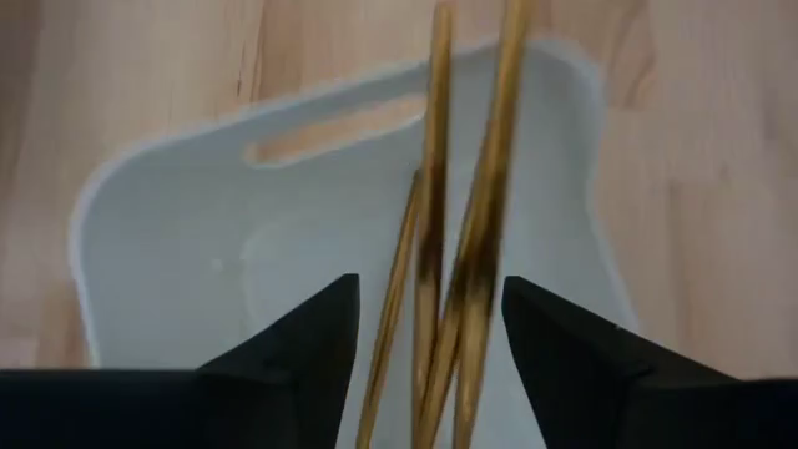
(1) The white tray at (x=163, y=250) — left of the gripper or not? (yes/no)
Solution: Yes.
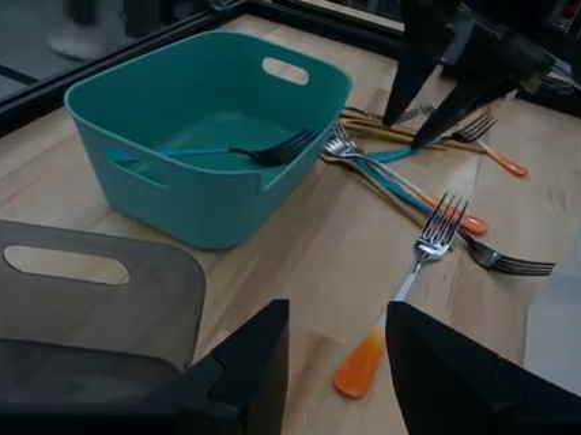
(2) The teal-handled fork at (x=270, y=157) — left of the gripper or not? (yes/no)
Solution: Yes.
